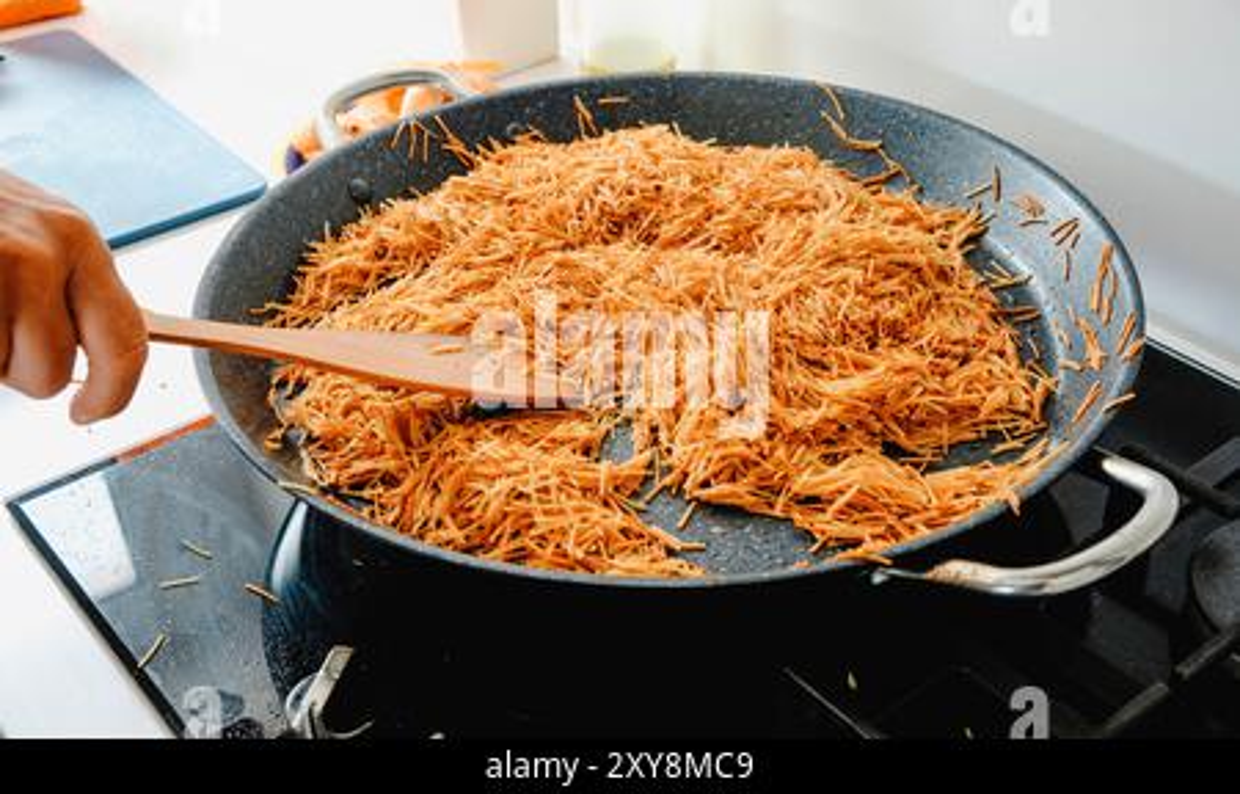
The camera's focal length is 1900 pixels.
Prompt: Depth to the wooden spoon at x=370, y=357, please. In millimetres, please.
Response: 719 millimetres

